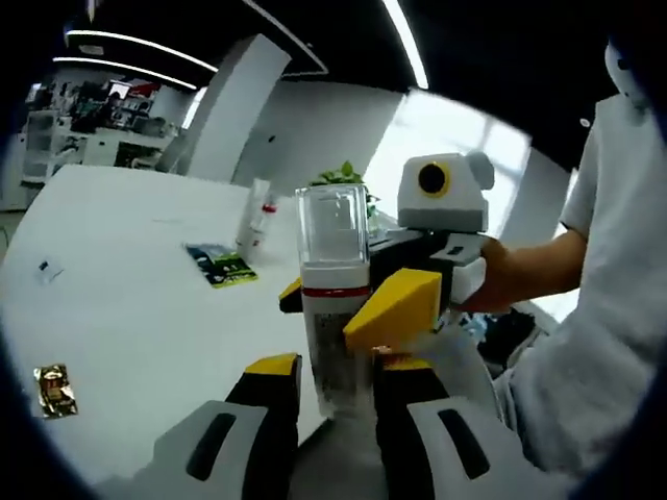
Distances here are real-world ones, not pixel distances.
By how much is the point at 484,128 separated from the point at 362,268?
114.60 inches

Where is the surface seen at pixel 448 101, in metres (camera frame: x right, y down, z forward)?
(1.404, -1.876, 2.061)

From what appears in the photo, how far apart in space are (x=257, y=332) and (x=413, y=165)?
0.298 m

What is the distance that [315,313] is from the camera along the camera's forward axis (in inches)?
3.42

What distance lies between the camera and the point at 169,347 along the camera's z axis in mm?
192

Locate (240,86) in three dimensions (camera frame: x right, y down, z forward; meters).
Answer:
(-1.247, -2.093, 2.056)

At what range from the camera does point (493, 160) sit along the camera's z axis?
1.904 m

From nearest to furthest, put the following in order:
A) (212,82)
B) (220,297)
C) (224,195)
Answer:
1. (220,297)
2. (224,195)
3. (212,82)

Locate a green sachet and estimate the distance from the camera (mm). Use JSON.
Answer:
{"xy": [220, 264], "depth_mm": 406}

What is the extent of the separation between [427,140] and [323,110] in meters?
1.568

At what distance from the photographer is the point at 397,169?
7.924 ft

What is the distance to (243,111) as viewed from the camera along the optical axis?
7.621ft

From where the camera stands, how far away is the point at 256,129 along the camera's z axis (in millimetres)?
3298

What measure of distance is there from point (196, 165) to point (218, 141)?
419 mm

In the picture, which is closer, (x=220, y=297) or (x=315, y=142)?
(x=220, y=297)

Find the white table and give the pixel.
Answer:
[136,303]

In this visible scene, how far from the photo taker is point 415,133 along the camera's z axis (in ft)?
7.521

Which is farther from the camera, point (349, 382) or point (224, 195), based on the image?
point (224, 195)

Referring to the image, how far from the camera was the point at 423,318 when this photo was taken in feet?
0.275
